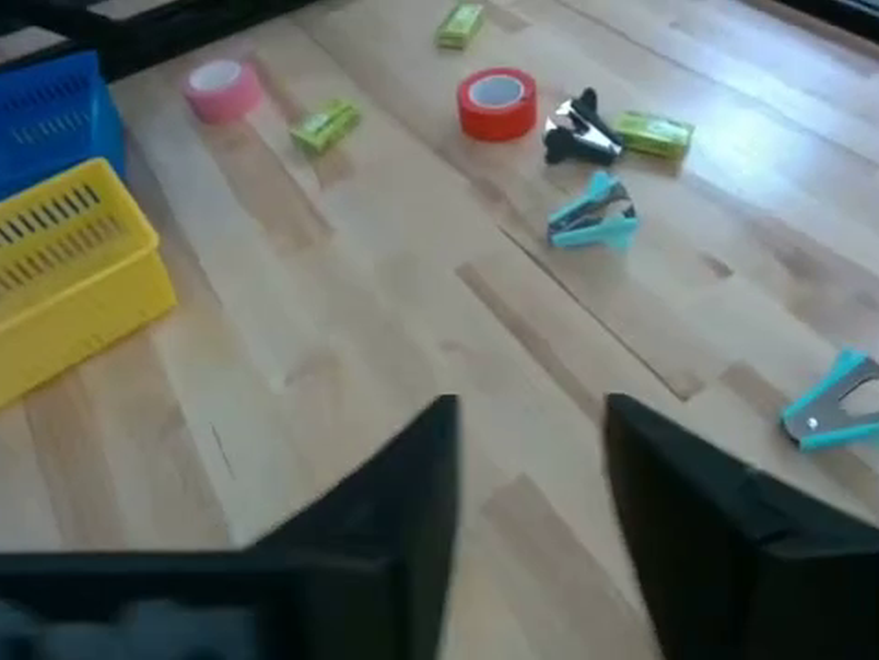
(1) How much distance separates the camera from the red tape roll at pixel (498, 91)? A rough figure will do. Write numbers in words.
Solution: eighteen inches
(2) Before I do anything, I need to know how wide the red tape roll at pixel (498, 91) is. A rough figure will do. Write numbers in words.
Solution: two inches
